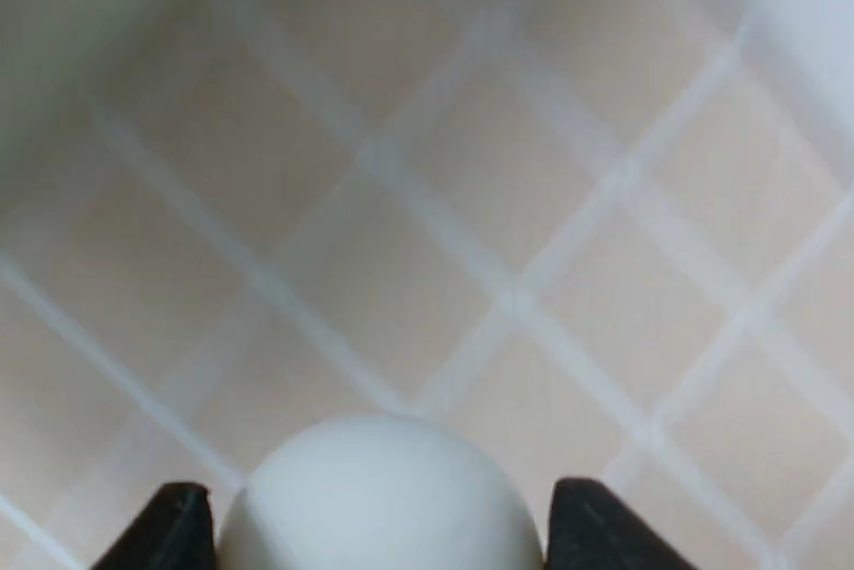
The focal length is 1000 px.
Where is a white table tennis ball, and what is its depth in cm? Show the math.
Location: (381, 567)
Endpoints: (219, 545), (538, 545)
Size in the image = 538 - 219 = 319 px
Actual size ≈ 3.6 cm
Depth = focal length · actual size / size in the image = 1000 · 3.6 / 319 = 11.3 cm
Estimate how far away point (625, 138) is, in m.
0.22
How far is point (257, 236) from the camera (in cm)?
21.5
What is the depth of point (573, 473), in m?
0.23
